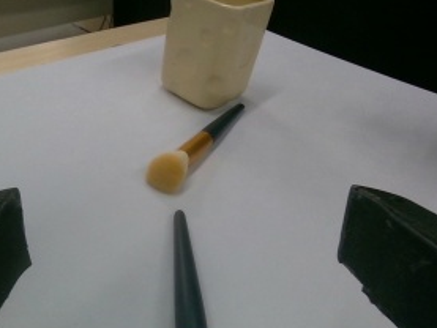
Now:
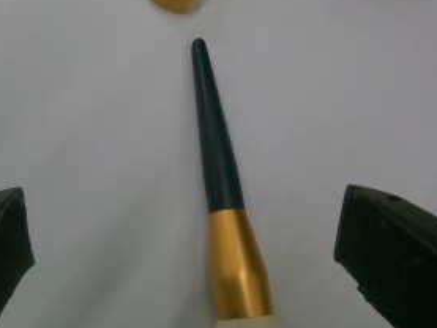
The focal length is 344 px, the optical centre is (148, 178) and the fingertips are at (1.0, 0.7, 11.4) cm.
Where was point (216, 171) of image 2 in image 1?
[186, 308]
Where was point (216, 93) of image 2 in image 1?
[190, 249]
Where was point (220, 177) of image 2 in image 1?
[188, 312]
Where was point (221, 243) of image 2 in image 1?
out of view
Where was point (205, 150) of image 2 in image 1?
[178, 292]
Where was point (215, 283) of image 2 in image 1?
out of view
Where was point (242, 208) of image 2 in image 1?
out of view
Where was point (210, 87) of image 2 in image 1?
[185, 243]
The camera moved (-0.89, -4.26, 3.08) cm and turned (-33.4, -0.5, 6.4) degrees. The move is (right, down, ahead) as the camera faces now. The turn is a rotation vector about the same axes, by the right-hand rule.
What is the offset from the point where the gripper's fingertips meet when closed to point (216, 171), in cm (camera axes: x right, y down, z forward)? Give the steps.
In image 1: (186, 308)
Lens distortion: small
With the camera's turn undone = (186, 308) rotated by (33.4, 0.5, -6.4) degrees = (190, 96)
Parallax in y = 96 - 171 = -75 px
Pixels from centre = 96 - 178 = -82 px
Depth = (focal length * move down - pixels from centre * move ahead) / parallax = (344 * (-4.26) - (-82) * 3.08) / (-75) = (-1465.44 - (-252.56)) / (-75) = -1212.88 / (-75) = 16.2 cm
Right of the camera = (x - centre x) * depth / focal length = (216 - 148) * 16.2 / 344 = 3.2 cm
Down from the camera = (y - centre y) * depth / focal length = (171 - 178) * 16.2 / 344 = -0.3 cm
Offset = (right, down, depth) - fingertips = (3.2, -0.3, 16.2) - (1.0, 0.7, 11.4) = (2.2, -1.0, 4.8) cm
Between the fingers? no
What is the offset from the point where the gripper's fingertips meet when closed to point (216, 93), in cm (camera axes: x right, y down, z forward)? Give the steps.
In image 1: (190, 249)
Lens distortion: small
With the camera's turn undone = (190, 249) rotated by (33.4, 0.5, -6.4) degrees = (192, 35)
Parallax in y = 35 - 93 = -58 px
Pixels from centre = 35 - 178 = -143 px
Depth = (focal length * move down - pixels from centre * move ahead) / parallax = (344 * (-4.26) - (-143) * 3.08) / (-58) = (-1465.44 - (-440.44)) / (-58) = -1025 / (-58) = 17.7 cm
Right of the camera = (x - centre x) * depth / focal length = (216 - 148) * 17.7 / 344 = 3.5 cm
Down from the camera = (y - centre y) * depth / focal length = (93 - 178) * 17.7 / 344 = -4.4 cm
Offset = (right, down, depth) - fingertips = (3.5, -4.4, 17.7) - (1.0, 0.7, 11.4) = (2.5, -5.1, 6.3) cm
Between the fingers? no
